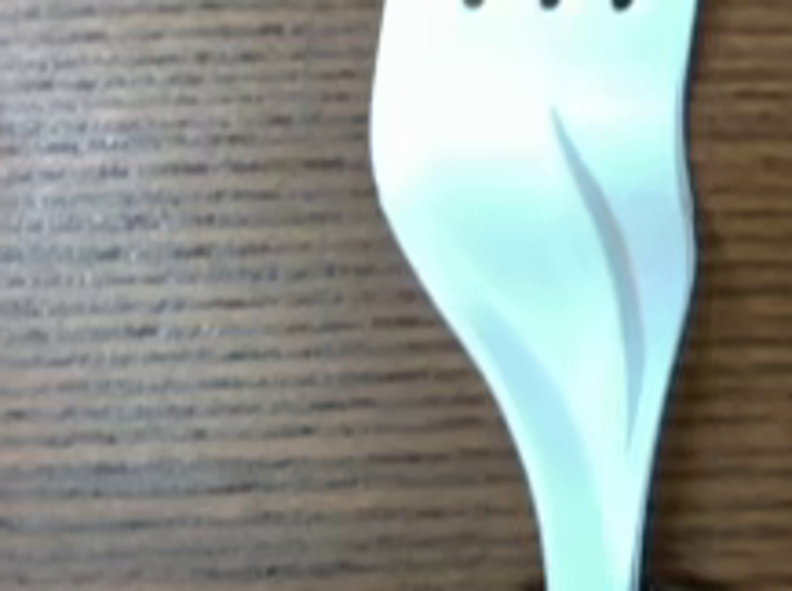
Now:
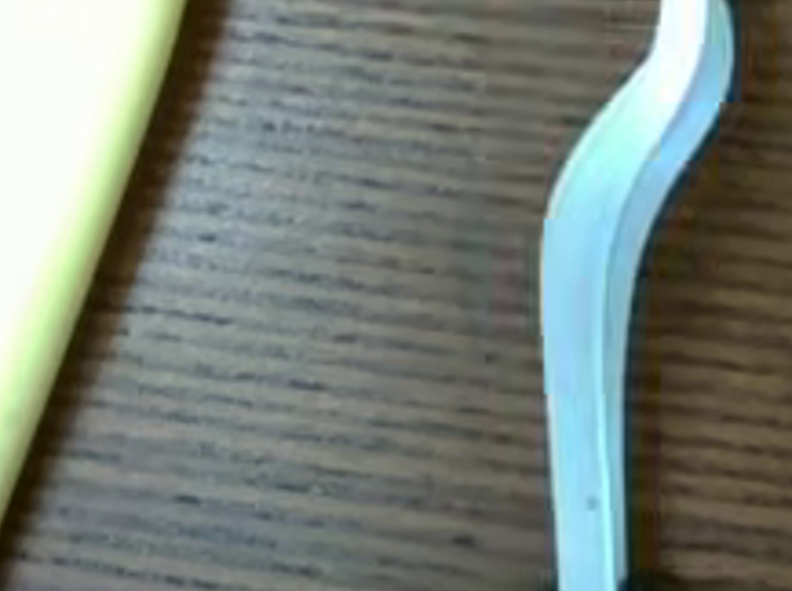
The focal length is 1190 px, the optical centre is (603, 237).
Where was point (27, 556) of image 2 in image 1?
out of view
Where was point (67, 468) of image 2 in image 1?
out of view
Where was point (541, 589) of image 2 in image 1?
on the gripper
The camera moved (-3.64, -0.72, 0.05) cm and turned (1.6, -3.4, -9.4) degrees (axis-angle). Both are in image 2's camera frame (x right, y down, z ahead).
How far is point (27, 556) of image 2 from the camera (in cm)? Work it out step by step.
Match in image 1: out of view, so can't triangulate
Estimated depth: about 10.2 cm
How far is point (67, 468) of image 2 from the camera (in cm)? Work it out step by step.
Match in image 1: out of view, so can't triangulate
Estimated depth: about 10.2 cm
